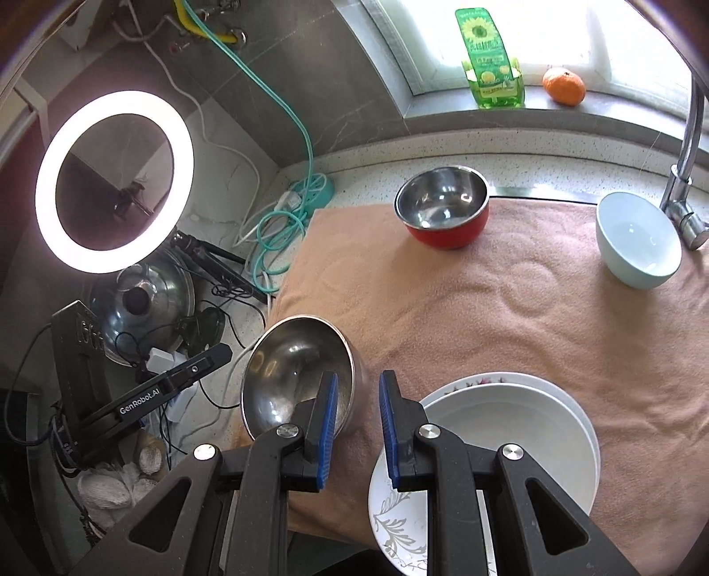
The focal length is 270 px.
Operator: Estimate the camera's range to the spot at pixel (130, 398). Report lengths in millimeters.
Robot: 120 millimeters.
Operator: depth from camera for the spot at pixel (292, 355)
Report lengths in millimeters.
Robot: 300 millimeters.
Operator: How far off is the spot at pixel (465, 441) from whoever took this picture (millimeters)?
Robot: 203 millimeters.
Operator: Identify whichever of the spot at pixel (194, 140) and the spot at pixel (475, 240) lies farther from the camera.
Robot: The spot at pixel (194, 140).
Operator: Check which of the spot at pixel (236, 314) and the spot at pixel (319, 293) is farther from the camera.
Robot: The spot at pixel (236, 314).
